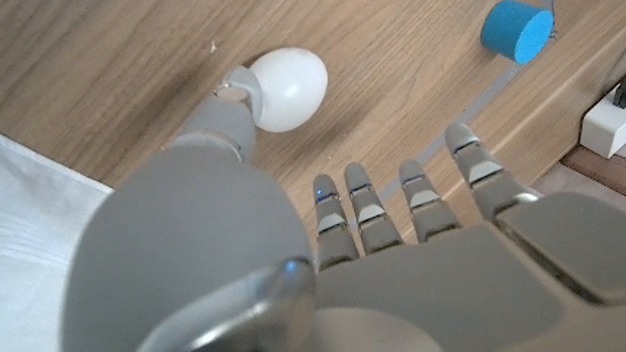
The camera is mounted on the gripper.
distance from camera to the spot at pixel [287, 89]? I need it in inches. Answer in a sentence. The spot at pixel [287, 89] appears at a camera distance of 7.1 inches.
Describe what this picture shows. A gray robotic hand reaches over a wood-grain surface with a white egg-shaped object by its thumb, a blue object near the top right, and part of a white object at the right edge.
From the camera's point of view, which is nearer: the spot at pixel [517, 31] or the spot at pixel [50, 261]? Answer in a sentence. Of the two, the spot at pixel [517, 31] and the spot at pixel [50, 261], the one nearest the camera is the spot at pixel [50, 261].
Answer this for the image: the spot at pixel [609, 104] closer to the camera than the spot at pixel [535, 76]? Nope.
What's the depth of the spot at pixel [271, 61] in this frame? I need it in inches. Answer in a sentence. The spot at pixel [271, 61] lies at roughly 7.1 inches from the camera.
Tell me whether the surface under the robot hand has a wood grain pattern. Yes, the surface has a visible wood grain pattern.
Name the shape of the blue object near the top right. A short cylinder.
